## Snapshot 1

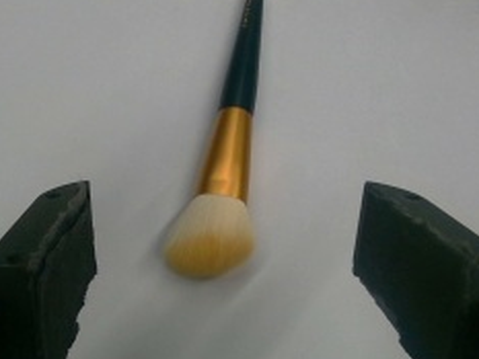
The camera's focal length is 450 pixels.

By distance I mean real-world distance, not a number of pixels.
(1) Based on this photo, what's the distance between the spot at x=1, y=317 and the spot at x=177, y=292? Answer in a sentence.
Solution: The segment joining the spot at x=1, y=317 and the spot at x=177, y=292 has a length of 0.116m.
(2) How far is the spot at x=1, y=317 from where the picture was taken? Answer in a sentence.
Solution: The range from the camera to the spot at x=1, y=317 is 0.065m.
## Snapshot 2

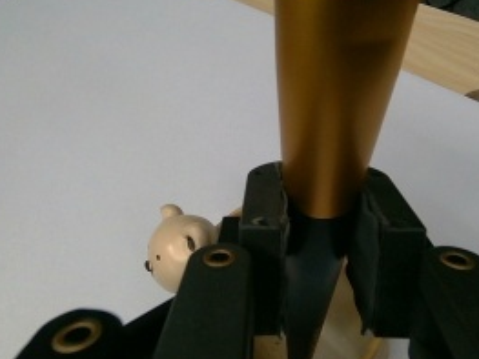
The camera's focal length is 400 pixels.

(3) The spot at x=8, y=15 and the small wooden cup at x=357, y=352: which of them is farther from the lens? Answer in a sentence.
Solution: In terms of distance to the camera, between the spot at x=8, y=15 and the small wooden cup at x=357, y=352 the larger belongs to the spot at x=8, y=15.
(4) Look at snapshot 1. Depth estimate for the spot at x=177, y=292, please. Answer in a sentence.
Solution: From where the picture was taken, the spot at x=177, y=292 is about 0.178m away.
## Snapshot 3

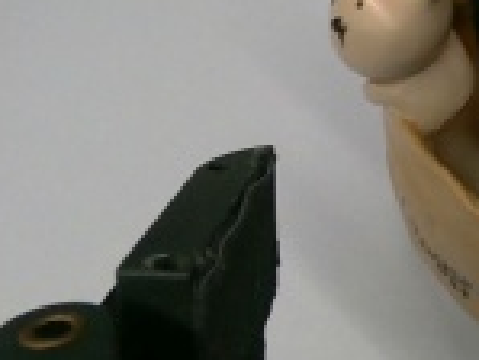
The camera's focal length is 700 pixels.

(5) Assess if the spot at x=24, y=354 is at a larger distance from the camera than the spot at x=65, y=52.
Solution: no
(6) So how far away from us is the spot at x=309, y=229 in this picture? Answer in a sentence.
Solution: Relative to the camera, the spot at x=309, y=229 sits at a depth of 0.234m.
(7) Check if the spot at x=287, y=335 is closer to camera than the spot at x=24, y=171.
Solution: yes
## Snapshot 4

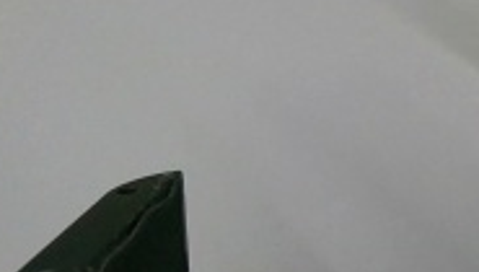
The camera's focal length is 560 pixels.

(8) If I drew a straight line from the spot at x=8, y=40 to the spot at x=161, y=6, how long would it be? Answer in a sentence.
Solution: The spot at x=161, y=6 lies at a distance from the spot at x=8, y=40 of about 0.063m.
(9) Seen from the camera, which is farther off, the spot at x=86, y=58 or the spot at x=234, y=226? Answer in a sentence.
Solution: Seen from the camera, of the spot at x=86, y=58 and the spot at x=234, y=226 the further one is the spot at x=86, y=58.
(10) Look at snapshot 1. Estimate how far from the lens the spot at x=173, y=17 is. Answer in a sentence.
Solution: The camera is separated from the spot at x=173, y=17 by 0.255m.
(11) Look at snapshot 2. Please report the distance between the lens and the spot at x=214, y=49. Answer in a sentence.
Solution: The camera is separated from the spot at x=214, y=49 by 0.344m.
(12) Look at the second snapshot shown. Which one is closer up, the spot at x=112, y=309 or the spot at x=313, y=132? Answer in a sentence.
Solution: The nearer to the camera, of the spot at x=112, y=309 and the spot at x=313, y=132, is the spot at x=313, y=132.
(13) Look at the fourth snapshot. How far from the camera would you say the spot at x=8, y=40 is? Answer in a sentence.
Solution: The spot at x=8, y=40 has a depth from the camera of 0.255m.
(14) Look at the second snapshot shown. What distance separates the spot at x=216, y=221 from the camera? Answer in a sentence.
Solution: The spot at x=216, y=221 is at a depth of 0.256m.
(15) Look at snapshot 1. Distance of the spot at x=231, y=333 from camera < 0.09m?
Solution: no
